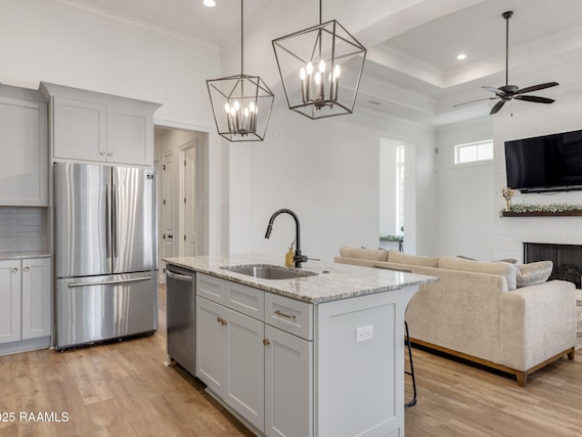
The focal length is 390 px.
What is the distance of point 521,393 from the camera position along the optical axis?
108 inches

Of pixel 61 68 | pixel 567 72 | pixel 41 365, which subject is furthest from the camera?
pixel 567 72

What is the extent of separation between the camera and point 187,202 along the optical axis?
6.27m

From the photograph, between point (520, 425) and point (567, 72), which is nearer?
point (520, 425)

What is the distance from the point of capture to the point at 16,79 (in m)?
4.05

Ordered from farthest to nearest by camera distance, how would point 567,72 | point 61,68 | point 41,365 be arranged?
point 567,72
point 61,68
point 41,365

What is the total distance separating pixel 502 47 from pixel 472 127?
2.60 m

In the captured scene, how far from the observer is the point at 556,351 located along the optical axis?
3.17m

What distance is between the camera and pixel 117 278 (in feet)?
13.3

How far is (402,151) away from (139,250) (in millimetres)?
7342

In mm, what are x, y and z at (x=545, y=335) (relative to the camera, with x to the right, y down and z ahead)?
(2002, 917, 3020)

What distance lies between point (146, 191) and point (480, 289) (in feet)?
11.0

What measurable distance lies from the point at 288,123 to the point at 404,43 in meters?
1.99

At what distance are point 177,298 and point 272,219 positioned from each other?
3.70 ft

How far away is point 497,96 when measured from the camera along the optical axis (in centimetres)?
474

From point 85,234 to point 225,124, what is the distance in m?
2.27

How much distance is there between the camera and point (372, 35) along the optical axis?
3.51 meters

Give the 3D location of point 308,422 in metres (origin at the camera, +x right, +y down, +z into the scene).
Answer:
(0.08, 0.93, 1.79)

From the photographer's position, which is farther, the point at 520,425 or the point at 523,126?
the point at 523,126

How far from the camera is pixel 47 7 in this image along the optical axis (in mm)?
4227

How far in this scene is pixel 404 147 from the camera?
8.44m

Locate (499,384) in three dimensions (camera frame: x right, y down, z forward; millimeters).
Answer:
(1569, 1246, 2901)

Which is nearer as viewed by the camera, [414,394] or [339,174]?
[414,394]
